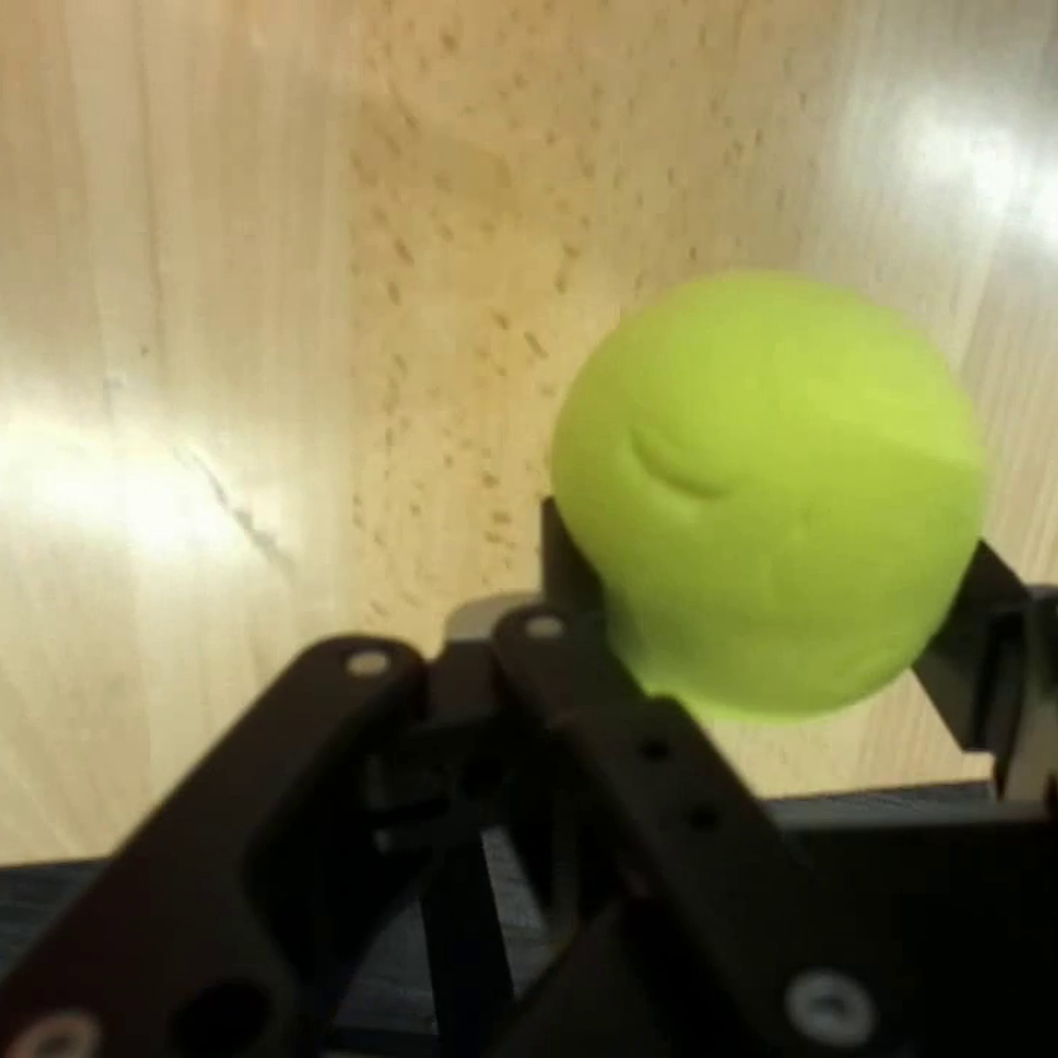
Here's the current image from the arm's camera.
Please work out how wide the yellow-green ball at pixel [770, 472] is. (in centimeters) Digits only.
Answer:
5.0
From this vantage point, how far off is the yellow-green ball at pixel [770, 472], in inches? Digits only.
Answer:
4.8
